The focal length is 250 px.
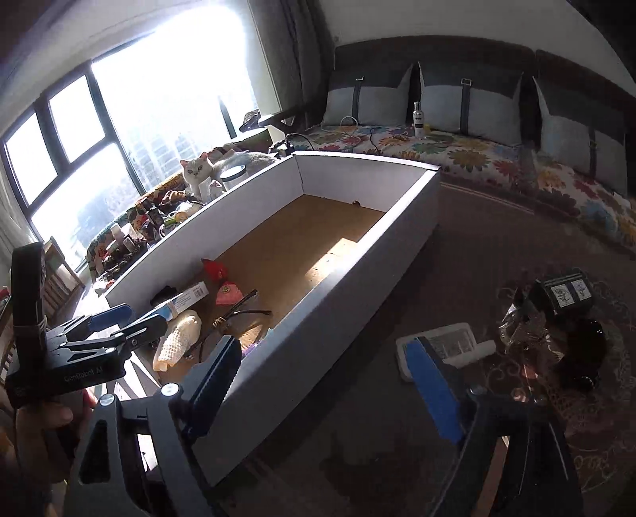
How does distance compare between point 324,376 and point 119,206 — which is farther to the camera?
point 119,206

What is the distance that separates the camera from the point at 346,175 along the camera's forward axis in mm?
422

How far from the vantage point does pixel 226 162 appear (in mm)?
855

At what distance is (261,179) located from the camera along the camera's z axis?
1.440 ft

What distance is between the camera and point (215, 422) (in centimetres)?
13.6

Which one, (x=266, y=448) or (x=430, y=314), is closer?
(x=266, y=448)

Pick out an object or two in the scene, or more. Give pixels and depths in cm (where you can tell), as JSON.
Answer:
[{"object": "carton", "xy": [183, 302], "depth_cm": 30.6}, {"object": "black charger", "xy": [565, 294]}, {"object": "glasses", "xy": [256, 311]}]

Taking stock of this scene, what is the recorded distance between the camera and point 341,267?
0.664 feet

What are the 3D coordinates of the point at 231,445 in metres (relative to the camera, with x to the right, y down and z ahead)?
(-0.077, 0.145, 0.159)

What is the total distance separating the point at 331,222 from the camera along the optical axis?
42.9cm

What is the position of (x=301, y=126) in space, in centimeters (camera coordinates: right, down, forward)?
(-13.6, -95.1, 138.0)

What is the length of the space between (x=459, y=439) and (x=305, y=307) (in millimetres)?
140

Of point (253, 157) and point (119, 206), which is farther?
point (119, 206)

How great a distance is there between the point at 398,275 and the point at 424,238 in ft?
0.279

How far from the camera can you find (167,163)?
2349 millimetres

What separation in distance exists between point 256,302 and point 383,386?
0.204m

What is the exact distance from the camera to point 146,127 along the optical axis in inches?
75.97

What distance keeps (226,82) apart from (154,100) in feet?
3.324
